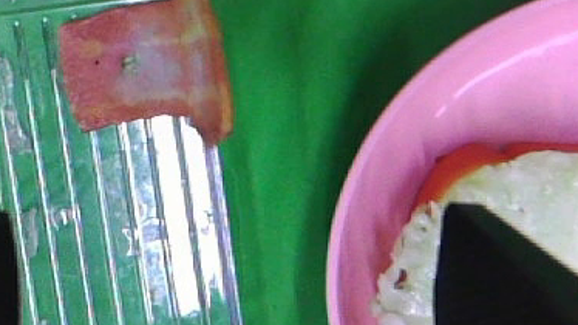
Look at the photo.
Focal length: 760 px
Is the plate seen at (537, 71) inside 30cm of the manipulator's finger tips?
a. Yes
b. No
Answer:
a
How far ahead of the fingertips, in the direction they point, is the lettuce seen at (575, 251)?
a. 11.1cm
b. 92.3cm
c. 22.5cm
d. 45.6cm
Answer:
a
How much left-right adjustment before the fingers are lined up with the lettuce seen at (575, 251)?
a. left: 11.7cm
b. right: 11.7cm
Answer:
b
